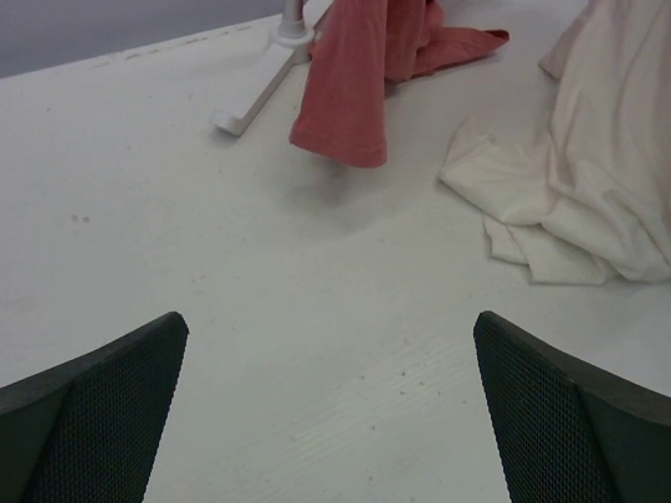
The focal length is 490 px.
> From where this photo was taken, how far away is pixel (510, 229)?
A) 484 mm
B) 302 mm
A
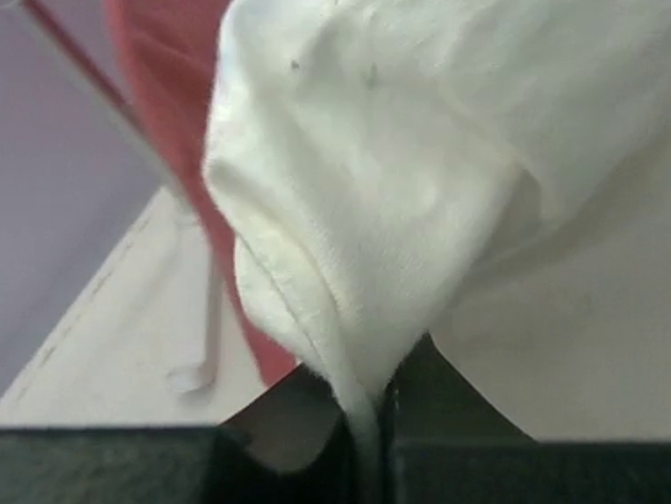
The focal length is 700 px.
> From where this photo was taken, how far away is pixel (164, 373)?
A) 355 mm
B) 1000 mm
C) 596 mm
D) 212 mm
C
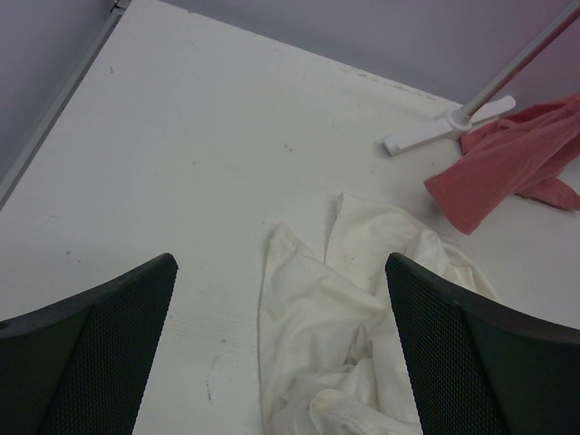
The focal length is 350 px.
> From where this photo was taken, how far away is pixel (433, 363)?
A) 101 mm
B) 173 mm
A
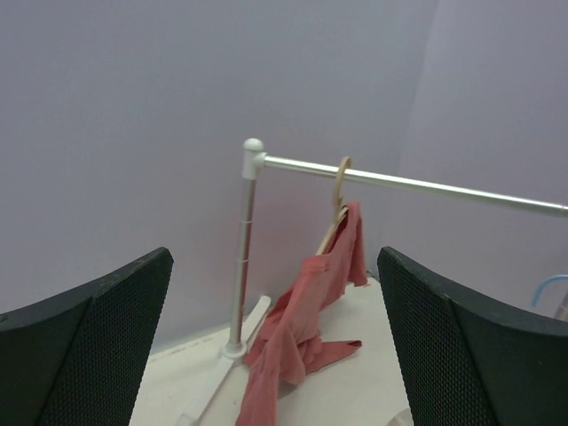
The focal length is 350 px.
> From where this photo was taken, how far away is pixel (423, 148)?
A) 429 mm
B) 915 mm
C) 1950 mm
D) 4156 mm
B
